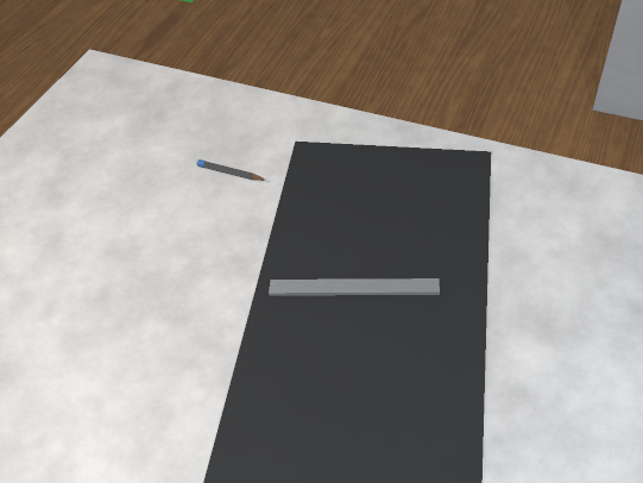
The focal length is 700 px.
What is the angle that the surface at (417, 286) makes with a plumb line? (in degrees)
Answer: 88 degrees.
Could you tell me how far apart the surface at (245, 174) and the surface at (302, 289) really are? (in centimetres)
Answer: 20.8 cm.
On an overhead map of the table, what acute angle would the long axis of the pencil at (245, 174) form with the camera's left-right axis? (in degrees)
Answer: 23 degrees.
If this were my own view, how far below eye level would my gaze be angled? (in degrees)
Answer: 50 degrees.
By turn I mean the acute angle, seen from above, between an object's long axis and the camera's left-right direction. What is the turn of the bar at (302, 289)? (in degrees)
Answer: 4 degrees.
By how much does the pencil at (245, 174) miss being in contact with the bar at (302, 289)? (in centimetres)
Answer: 16.5 cm.
